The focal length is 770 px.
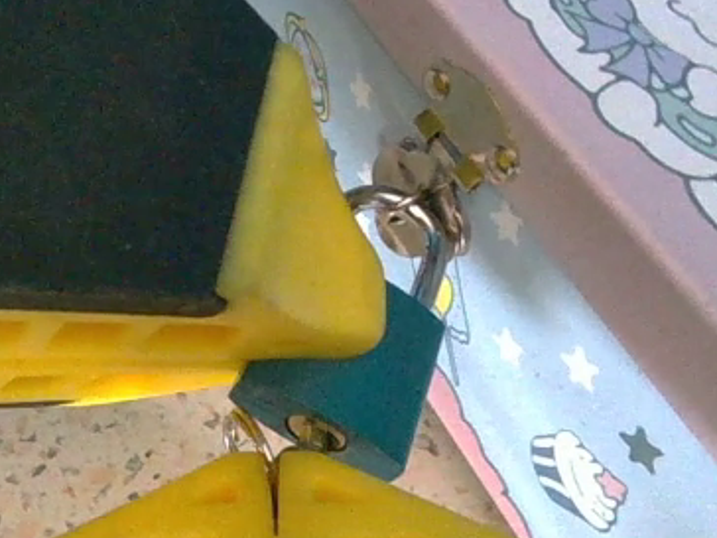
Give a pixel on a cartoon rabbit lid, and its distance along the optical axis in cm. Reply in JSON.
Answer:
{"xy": [658, 24], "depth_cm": 12.8}

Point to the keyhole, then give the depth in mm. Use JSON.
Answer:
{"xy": [318, 430], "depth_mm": 99}

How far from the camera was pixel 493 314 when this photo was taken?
0.136m

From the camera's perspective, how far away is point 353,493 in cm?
8.2

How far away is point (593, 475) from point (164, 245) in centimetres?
8.8

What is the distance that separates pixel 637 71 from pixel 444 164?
0.105ft

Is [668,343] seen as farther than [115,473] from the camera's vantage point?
No

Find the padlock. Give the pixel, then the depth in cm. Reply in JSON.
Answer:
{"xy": [357, 367], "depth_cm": 10.0}

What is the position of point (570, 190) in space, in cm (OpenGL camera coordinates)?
(2.8, 1.1, -10.8)

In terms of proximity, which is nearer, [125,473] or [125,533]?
[125,533]

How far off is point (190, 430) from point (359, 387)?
0.069m

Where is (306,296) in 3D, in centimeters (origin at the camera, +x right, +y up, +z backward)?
(-0.6, -0.3, -8.7)

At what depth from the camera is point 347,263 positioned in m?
0.097

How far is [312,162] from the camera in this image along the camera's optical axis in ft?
0.299

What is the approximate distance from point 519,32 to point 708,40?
3.3 cm

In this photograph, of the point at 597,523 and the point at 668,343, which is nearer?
the point at 668,343

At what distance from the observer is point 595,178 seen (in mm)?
106

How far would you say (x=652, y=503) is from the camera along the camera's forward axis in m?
0.120

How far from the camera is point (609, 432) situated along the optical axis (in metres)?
0.123

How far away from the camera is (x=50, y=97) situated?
6.6 cm
